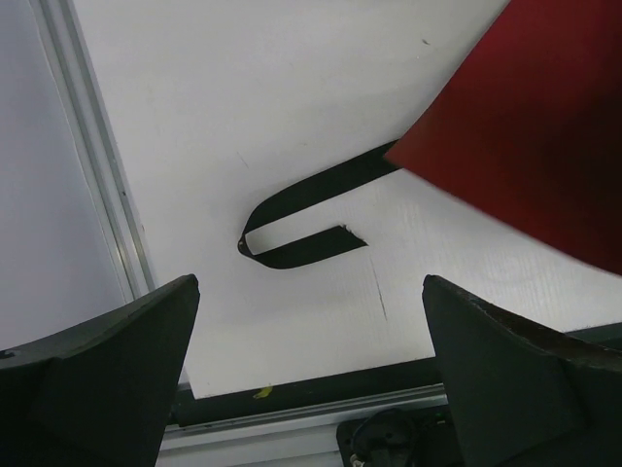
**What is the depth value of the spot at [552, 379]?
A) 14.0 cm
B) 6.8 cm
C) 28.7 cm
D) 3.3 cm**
B

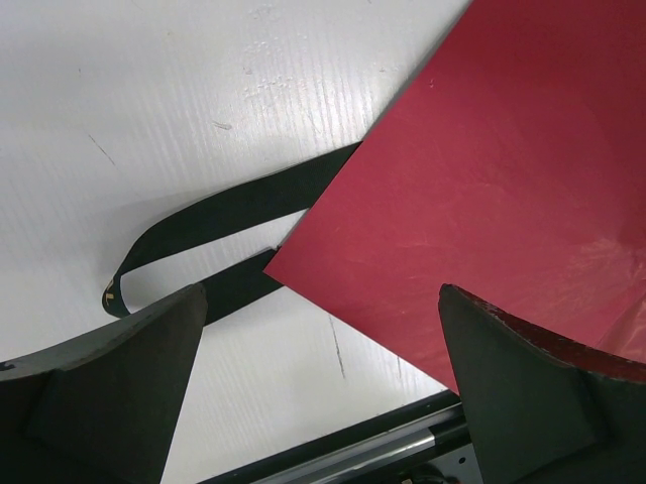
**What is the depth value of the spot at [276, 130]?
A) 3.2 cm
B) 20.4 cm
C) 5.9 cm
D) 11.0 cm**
B

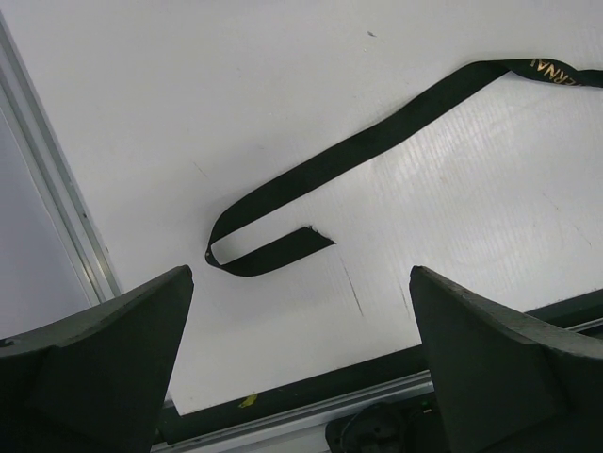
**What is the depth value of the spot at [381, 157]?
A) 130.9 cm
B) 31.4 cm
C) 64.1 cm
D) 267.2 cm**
B

